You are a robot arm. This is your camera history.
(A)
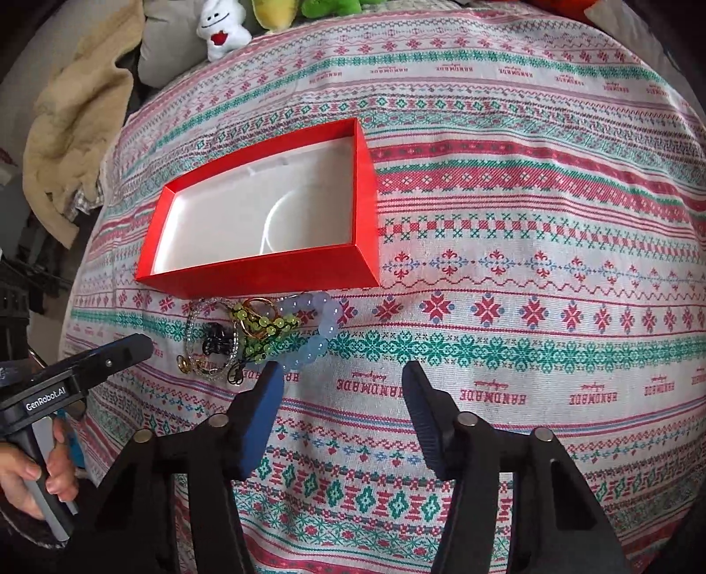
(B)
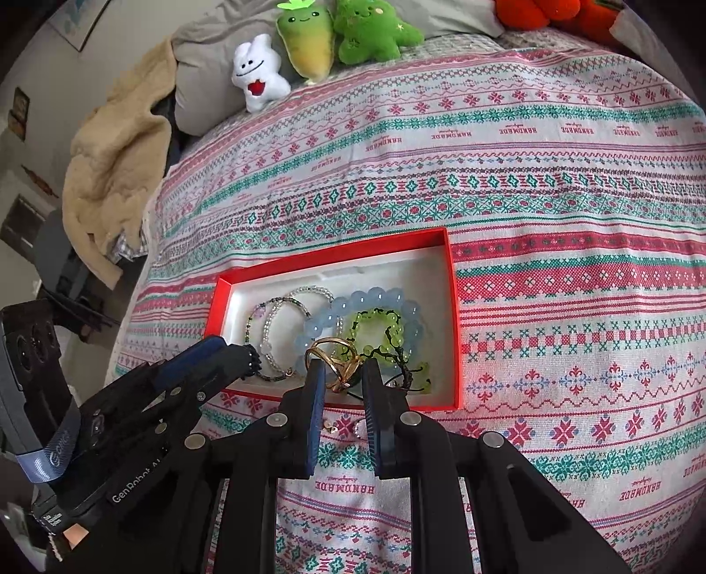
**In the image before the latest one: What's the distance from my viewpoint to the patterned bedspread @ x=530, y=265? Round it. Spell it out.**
fourteen centimetres

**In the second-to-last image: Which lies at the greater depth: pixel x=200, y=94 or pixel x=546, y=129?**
pixel x=200, y=94

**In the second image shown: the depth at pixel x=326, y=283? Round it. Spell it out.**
eighteen centimetres

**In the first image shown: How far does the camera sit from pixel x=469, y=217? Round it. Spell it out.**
sixteen centimetres

